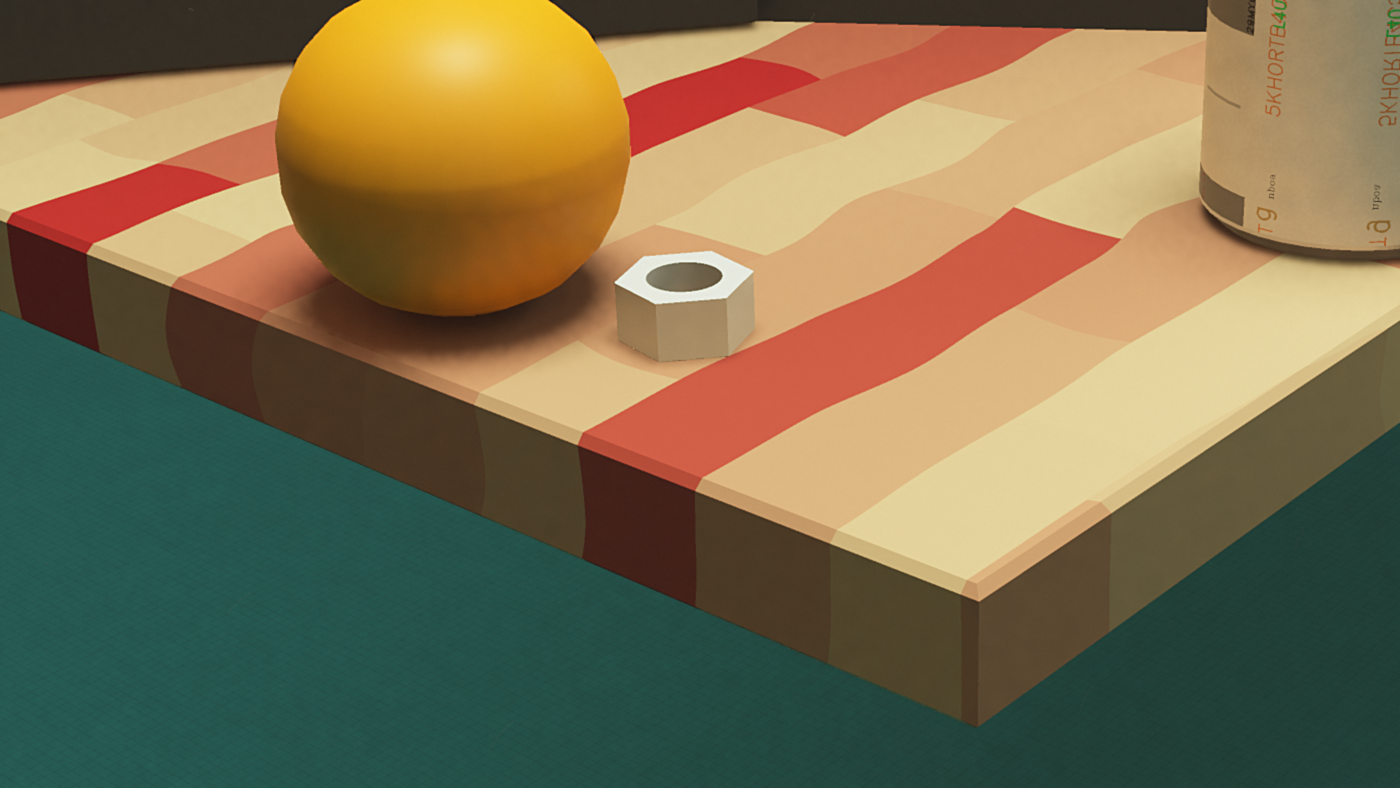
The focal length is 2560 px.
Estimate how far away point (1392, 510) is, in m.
2.079
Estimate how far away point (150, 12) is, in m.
0.711
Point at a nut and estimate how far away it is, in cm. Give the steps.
Position in the image: (685, 306)
Opposite edges: (616, 312), (753, 301)
Size in the image = sqrt((753 - 616)**2 + (312 - 301)**2) = 137 px
Real size ~ 2.9 cm
Depth = focal length * real size / size in the image = 2560 * 2.9 / 137 = 54.2 cm
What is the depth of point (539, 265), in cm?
53.8
